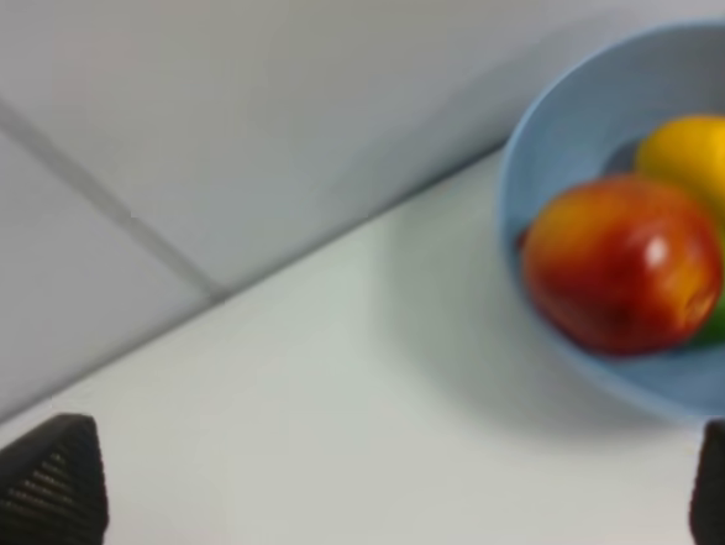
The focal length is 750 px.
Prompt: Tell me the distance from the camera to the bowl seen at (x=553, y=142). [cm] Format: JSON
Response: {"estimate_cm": 40.7}

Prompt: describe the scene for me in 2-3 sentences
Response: A light blue bowl sits on a white surface at the right, cut off by the frame edge, holding a shiny red-orange fruit with something yellow and a bit of green beside it. Behind it is a pale tiled wall with a grey grout line. Dark gripper tips poke in at the lower left and lower right.

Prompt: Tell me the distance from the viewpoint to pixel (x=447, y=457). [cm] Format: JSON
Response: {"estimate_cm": 37.0}

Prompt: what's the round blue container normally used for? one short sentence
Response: It's normally used for holding food such as fruit.

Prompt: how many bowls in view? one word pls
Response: One

